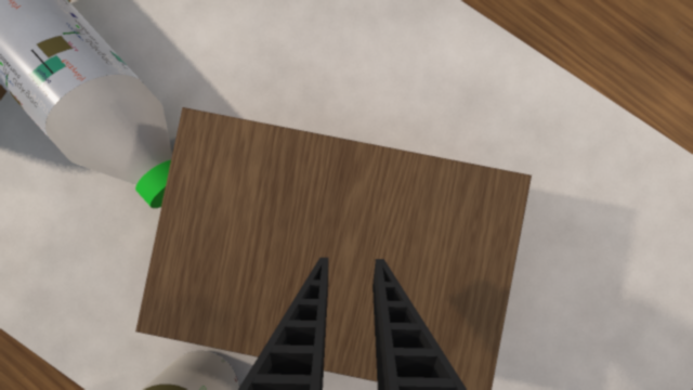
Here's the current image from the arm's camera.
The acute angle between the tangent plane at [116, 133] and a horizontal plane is 32 deg.
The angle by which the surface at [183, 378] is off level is 90 deg.
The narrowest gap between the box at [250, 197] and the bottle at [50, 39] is 0.4 centimeters.
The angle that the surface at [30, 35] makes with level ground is 19 deg.
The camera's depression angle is 88 deg.
